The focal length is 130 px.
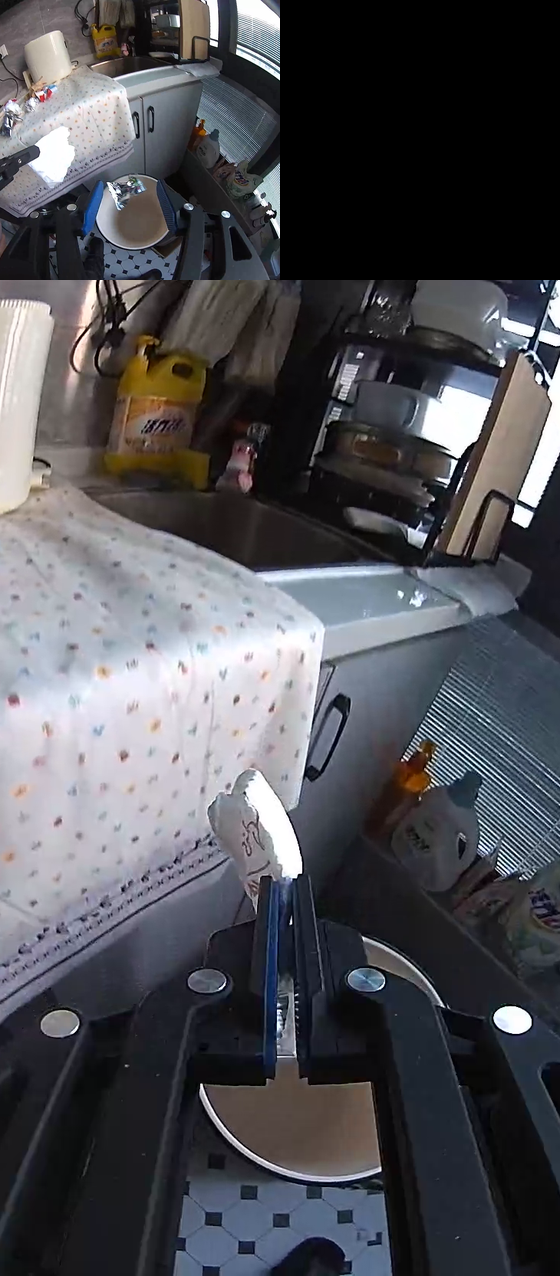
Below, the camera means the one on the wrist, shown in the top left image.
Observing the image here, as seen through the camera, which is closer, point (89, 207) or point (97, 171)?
point (89, 207)

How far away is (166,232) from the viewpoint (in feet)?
0.961

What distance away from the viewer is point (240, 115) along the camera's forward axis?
528 millimetres

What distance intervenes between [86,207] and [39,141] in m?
0.149

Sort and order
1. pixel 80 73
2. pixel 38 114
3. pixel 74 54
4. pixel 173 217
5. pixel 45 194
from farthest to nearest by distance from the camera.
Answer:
pixel 74 54 → pixel 80 73 → pixel 45 194 → pixel 38 114 → pixel 173 217

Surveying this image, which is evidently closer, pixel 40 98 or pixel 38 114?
pixel 38 114

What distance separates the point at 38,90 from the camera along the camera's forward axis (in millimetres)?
332

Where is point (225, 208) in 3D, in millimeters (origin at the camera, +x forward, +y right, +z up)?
(642, 572, -429)

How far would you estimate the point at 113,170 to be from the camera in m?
0.597

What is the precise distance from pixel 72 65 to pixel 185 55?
53.1 centimetres

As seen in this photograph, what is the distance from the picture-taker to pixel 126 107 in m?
0.368

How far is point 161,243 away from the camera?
1.837 ft

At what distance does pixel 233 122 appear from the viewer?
1.930 feet

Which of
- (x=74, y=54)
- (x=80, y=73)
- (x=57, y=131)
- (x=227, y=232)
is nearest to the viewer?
(x=227, y=232)

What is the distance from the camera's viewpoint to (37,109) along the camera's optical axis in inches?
13.07

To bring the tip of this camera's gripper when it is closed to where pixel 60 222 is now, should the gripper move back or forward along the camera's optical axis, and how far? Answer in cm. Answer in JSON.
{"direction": "back", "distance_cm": 7.3}

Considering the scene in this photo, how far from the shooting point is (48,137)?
17.2 centimetres

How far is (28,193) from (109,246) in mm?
766

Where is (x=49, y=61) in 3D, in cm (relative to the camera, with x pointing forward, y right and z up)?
(40.2, -38.1, 35.5)

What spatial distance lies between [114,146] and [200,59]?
542 mm

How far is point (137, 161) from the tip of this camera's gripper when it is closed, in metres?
0.518

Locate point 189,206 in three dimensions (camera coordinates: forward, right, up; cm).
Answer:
(7.3, 3.3, -4.2)

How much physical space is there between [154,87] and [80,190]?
23.08 inches

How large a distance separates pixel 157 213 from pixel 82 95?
53.3 centimetres

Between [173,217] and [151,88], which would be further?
[151,88]

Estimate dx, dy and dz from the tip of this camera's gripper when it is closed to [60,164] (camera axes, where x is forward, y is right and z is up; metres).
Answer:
(0.054, -0.117, 0.007)

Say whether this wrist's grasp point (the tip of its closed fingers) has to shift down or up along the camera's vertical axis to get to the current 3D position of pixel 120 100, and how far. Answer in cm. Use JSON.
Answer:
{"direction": "up", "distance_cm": 15.2}
